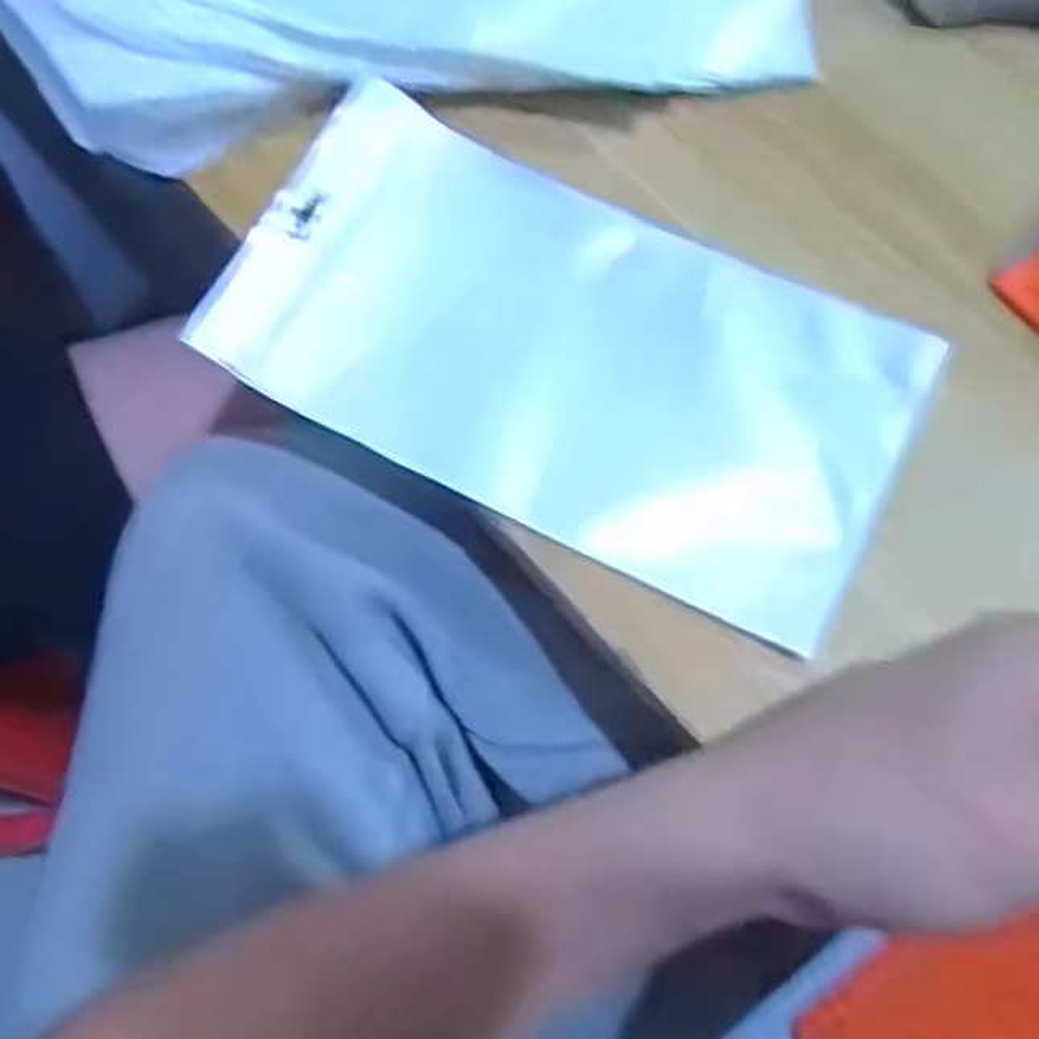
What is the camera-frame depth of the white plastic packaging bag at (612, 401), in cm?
34.9
